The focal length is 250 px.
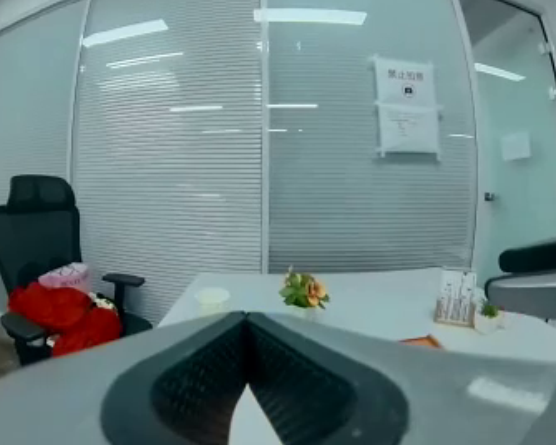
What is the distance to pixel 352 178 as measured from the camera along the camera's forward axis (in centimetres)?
110.2

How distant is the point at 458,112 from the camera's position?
3.489ft

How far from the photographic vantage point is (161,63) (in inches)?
38.96

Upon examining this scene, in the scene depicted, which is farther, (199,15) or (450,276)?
(199,15)

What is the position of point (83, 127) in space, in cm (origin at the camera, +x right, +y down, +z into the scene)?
(-102.5, -49.0, 102.7)

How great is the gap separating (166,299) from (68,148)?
3.197 feet

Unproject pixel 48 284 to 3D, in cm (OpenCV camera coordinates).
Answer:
(-96.3, 30.2, 81.3)

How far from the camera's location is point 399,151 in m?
1.087

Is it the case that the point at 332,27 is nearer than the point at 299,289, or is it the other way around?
the point at 299,289

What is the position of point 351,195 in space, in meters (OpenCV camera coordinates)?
(0.329, -0.118, 1.113)

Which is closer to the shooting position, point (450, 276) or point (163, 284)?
point (450, 276)

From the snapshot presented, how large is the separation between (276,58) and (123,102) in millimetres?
790

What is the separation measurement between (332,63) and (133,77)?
38.84 inches

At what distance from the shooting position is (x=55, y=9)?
0.888 metres

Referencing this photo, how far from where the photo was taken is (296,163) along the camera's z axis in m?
1.086

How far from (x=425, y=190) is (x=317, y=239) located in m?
0.568

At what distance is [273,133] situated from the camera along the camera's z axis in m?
1.062

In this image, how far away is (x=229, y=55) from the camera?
99.5 cm

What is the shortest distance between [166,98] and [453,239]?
1.571m

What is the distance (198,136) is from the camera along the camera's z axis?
1.052 m

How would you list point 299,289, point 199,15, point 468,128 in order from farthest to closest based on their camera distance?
point 468,128, point 199,15, point 299,289

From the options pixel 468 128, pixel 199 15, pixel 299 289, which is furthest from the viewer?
pixel 468 128

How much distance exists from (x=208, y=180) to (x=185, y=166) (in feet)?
0.422
